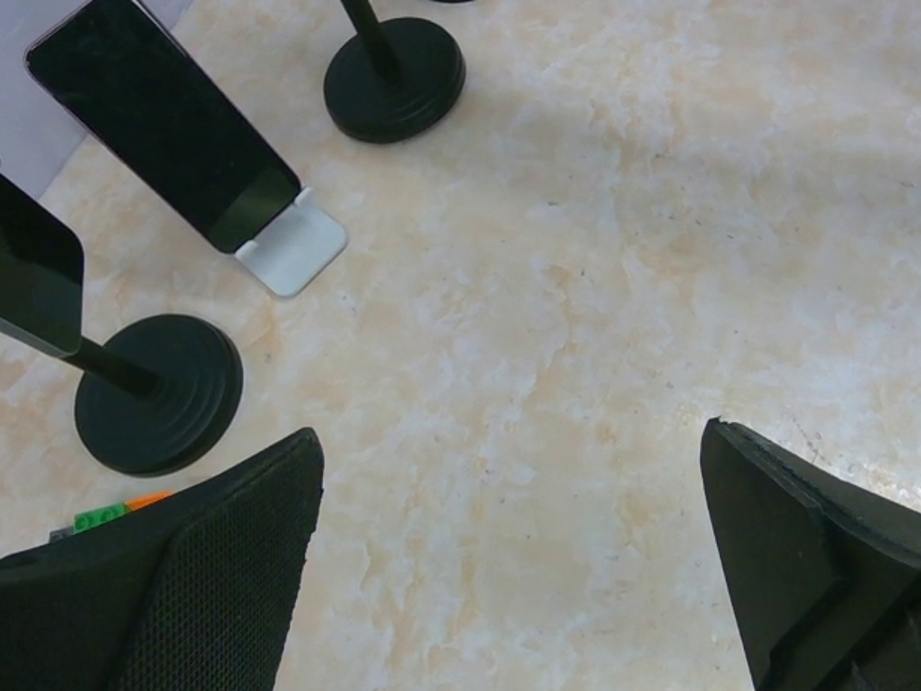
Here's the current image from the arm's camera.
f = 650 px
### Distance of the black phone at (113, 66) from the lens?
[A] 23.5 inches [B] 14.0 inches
B

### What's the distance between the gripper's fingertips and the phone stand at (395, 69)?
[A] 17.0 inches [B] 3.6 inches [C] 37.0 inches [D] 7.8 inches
A

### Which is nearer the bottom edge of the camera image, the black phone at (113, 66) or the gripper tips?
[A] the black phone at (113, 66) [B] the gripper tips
B

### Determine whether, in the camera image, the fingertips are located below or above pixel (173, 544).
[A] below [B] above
B

